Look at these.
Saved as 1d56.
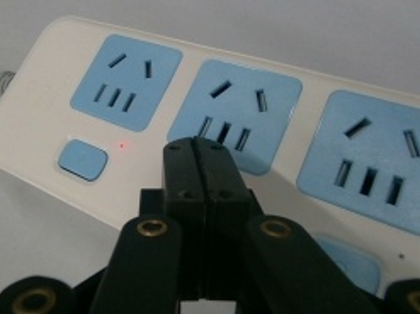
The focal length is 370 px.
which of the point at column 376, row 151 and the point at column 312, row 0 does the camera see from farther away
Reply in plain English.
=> The point at column 312, row 0 is deeper.
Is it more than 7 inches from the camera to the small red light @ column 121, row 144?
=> no
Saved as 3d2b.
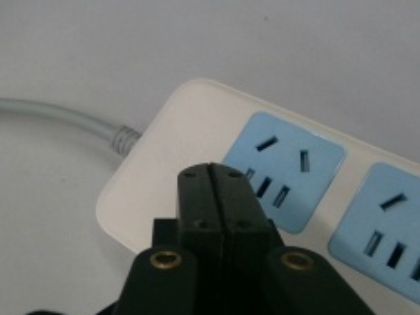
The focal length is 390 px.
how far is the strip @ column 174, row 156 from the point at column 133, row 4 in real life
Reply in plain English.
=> Straight line: 4.8 inches.
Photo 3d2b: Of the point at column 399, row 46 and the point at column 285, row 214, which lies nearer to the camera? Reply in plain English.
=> The point at column 285, row 214, I think.
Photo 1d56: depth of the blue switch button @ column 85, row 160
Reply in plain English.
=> Somewhere near 4.8 inches.
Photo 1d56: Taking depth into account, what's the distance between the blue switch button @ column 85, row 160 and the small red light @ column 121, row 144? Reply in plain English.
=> 0.5 inches
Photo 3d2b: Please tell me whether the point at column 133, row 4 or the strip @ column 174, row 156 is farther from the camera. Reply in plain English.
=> I think the point at column 133, row 4.
